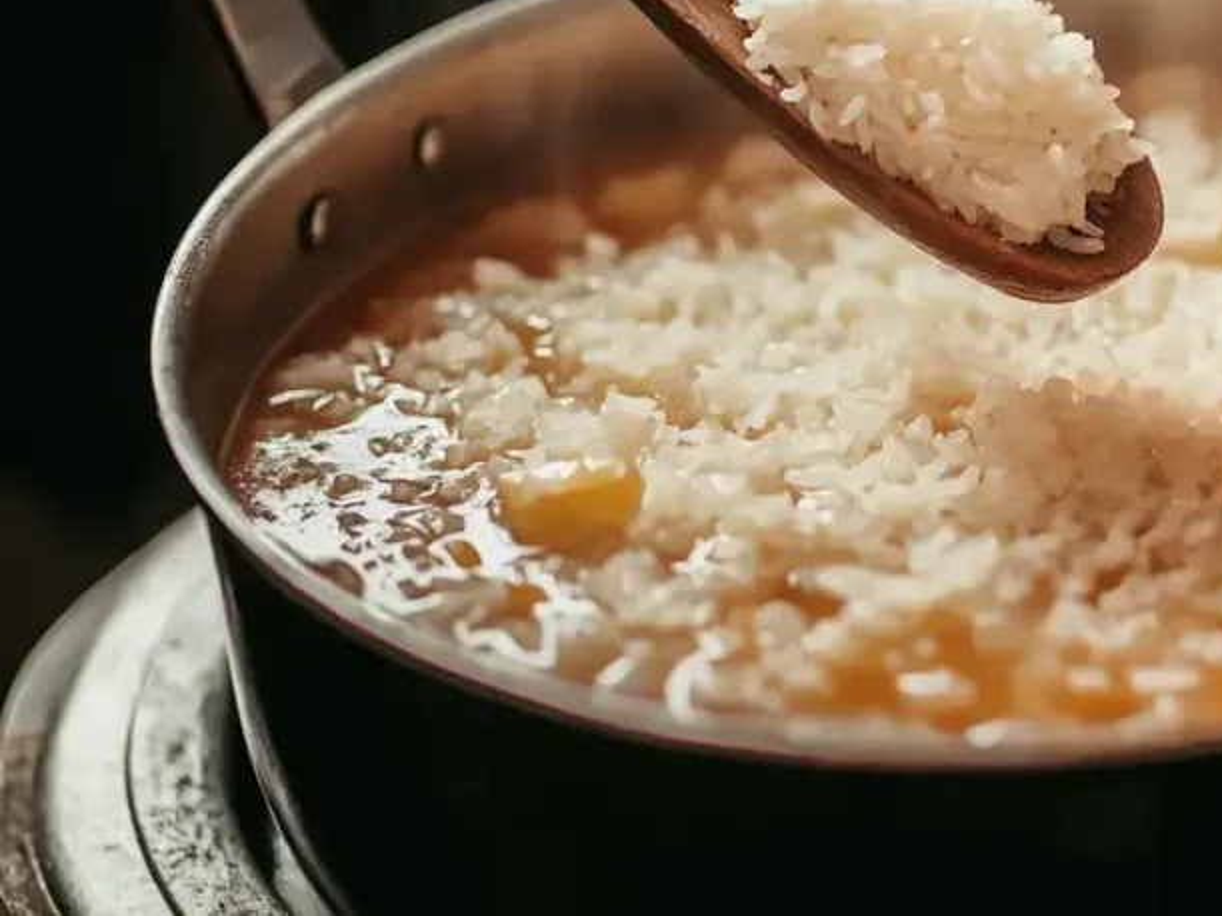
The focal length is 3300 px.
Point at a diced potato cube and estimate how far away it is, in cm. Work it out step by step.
Position in the image: (571, 501)
Opposite edges: (501, 511), (641, 489)
Apparent size = √((641 - 501)² + (511 - 489)²) = 142 px
Actual size ≈ 2.0 cm
Depth = focal length × actual size / apparent size = 3300 × 2.0 / 142 = 46.5 cm
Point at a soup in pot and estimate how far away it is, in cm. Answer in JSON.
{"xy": [1037, 459], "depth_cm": 47.1}
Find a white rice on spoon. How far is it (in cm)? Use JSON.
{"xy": [935, 71], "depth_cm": 48.0}
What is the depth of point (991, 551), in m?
0.459
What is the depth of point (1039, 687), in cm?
43.9
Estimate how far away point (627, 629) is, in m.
0.451
